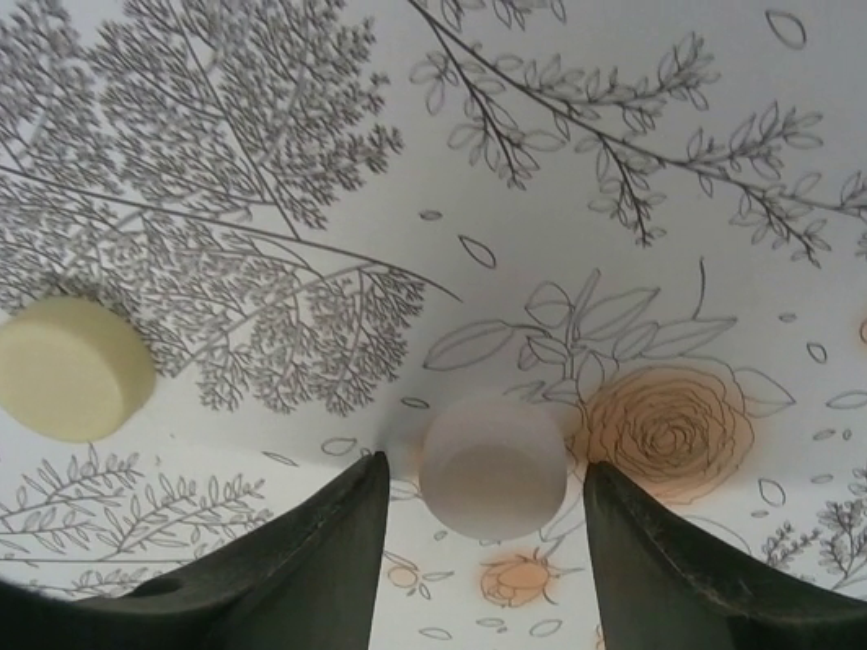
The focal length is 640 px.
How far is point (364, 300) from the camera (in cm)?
13.0
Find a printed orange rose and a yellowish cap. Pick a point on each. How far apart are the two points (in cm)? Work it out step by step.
Printed orange rose: pixel (672, 432), depth ≈ 14.3 cm
Yellowish cap: pixel (69, 368), depth ≈ 13.1 cm
Offset across the image ≈ 12.8 cm
Depth offset = 14.3 - 13.1 = 1.2 cm
Distance = √(offset across the image² + depth offset²) = √(12.8² + 1.2²) = 12.9 cm
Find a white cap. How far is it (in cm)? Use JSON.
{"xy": [492, 465], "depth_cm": 13.5}
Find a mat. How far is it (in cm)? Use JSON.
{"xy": [750, 196], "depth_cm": 11.6}
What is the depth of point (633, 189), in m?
0.116
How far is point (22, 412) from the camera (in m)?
0.134
